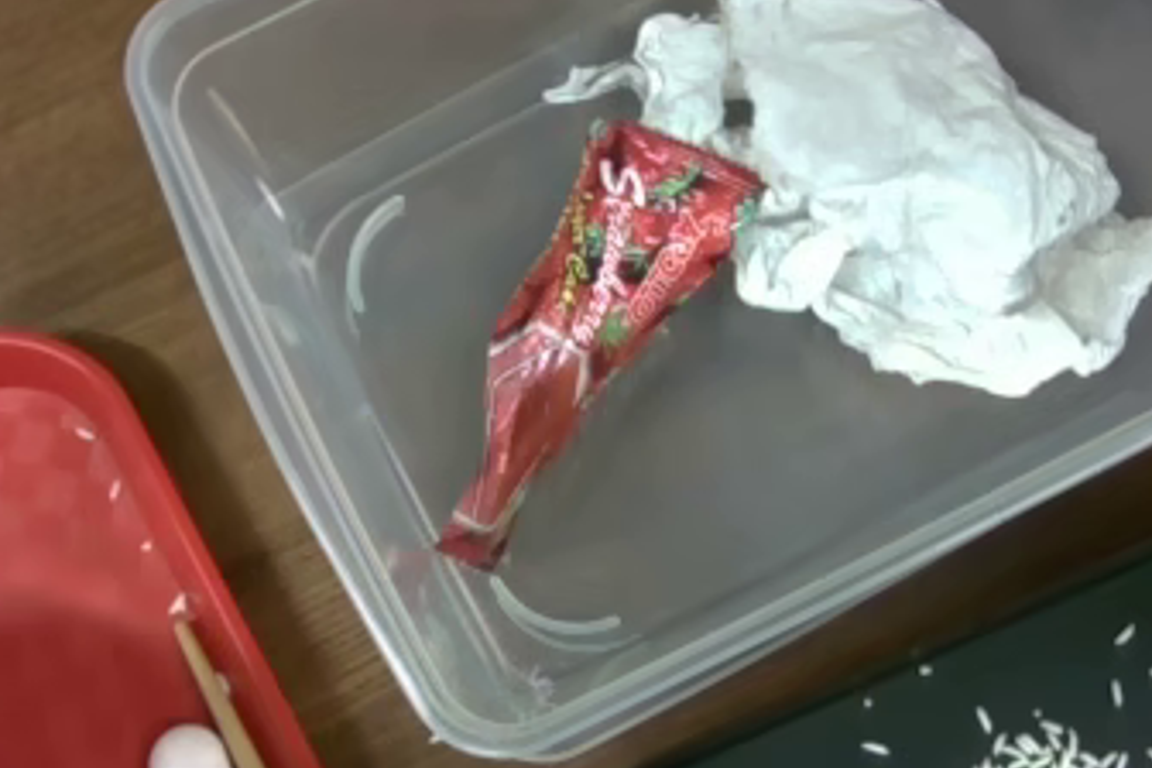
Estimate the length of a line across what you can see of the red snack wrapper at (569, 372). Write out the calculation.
Actual size: about 13.3 cm
Edge pixels: (472, 564), (685, 145)
Size in the image = sqrt((685 - 472)^2 + (564 - 145)^2) = 470 px
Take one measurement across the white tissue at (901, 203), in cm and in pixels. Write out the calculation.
Actual size: about 14.8 cm
Edge pixels: (703, 21), (1085, 371)
Size in the image = sqrt((1085 - 703)^2 + (371 - 21)^2) = 518 px
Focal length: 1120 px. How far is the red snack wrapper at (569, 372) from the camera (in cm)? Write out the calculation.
Depth = focal length * actual size / size in the image = 1120 * 13.3 / 470 = 31.7 cm
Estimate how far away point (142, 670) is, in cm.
32.1
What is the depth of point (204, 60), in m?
0.253
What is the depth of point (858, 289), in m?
0.308
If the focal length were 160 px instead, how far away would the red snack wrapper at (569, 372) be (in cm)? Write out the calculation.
Depth = focal length * actual size / size in the image = 160 * 13.3 / 470 = 4.5 cm
